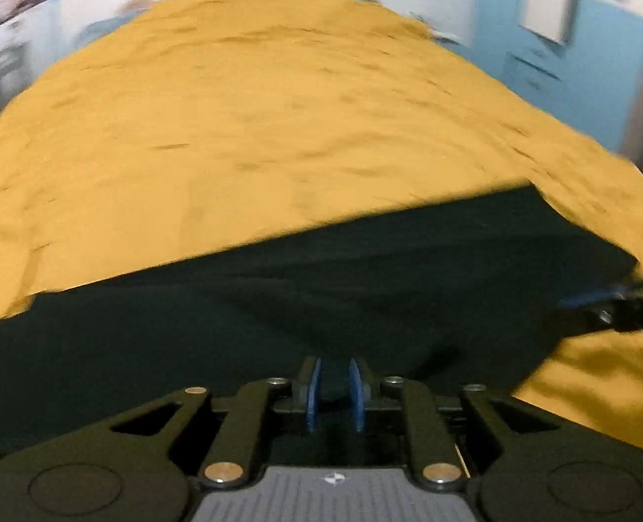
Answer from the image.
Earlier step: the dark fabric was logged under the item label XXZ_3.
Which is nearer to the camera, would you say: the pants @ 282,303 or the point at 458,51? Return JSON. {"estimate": "pants @ 282,303"}
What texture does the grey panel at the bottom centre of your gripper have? It has fine parallel ridges running along it.
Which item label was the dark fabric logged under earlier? The dark fabric was logged under the item label XXZ_3.
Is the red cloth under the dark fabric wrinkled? The cloth under the dark fabric is yellow, not red, and it is wrinkled.
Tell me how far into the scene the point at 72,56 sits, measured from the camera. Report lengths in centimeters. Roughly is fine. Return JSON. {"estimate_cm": 94}
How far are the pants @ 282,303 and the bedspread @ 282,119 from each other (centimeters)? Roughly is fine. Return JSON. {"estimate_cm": 41}
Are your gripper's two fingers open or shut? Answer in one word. Open
